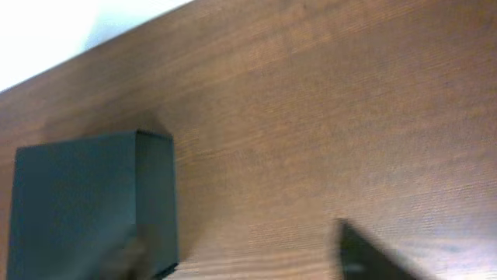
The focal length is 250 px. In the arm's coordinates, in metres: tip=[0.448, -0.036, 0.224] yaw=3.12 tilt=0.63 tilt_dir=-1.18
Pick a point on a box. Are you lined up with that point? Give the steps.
Box: pixel (94, 193)
Going straight down, the gripper lands at: (298, 191)
Offset right in the image ~ -0.232 m
Offset up in the image ~ -0.002 m
Image right, in the arm's axes = (cos(yaw), sin(yaw)) = (cos(3.12), sin(3.12)) = (-1.000, 0.022)
Image up, in the arm's axes = (-sin(yaw), cos(yaw)) = (-0.022, -1.000)
Move = offset right * image right + offset up * image up = -0.232 * (-1.000, 0.022) + (-0.002) * (-0.022, -1.000) = (0.232, -0.003) m
Target = tip + move = (0.448, -0.036) + (0.232, -0.003) = (0.680, -0.039) m
Distance to move = sqrt(0.232**2 + (-0.003)**2) = 0.232 m
Lined up (within 0.02 m)? 0.232 >= 0.02, so no
